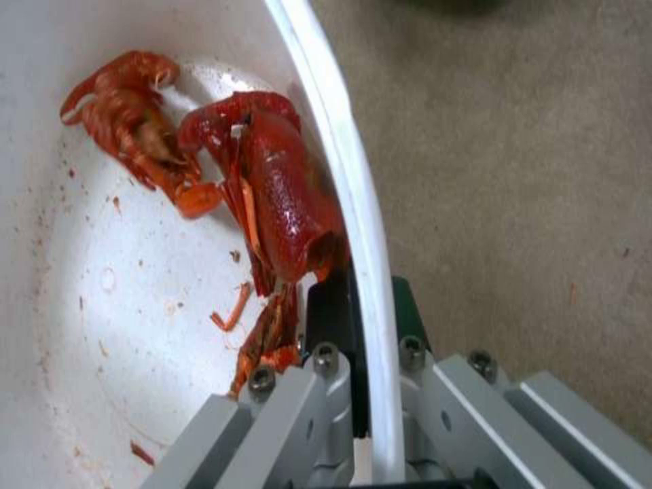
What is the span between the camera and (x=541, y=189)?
0.548 metres

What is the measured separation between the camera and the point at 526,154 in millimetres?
554

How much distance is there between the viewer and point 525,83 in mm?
551

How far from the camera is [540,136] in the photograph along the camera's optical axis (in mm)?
546

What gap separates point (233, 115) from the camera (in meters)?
0.149

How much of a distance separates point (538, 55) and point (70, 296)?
2.194 ft

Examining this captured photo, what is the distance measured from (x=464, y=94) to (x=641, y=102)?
0.829 feet

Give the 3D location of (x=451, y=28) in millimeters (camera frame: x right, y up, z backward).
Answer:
(227, 291, -588)

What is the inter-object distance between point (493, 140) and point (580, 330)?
0.900 ft

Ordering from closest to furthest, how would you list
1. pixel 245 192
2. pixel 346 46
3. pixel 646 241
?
1. pixel 245 192
2. pixel 646 241
3. pixel 346 46

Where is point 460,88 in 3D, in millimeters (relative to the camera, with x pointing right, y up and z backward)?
(243, 209, -586)

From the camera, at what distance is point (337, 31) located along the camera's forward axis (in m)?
0.664

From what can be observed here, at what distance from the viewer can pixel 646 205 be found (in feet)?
1.640

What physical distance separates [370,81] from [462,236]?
0.930ft

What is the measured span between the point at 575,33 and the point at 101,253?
68.1 centimetres

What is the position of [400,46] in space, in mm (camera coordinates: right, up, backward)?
(142, 281, -620)

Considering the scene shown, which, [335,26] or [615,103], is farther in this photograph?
[335,26]

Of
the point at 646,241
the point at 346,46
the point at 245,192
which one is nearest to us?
the point at 245,192

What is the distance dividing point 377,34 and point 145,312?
1.948 feet

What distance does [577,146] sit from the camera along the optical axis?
52.9 cm

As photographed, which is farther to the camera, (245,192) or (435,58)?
(435,58)

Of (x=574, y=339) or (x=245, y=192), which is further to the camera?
(x=574, y=339)

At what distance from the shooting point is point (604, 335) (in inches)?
20.59
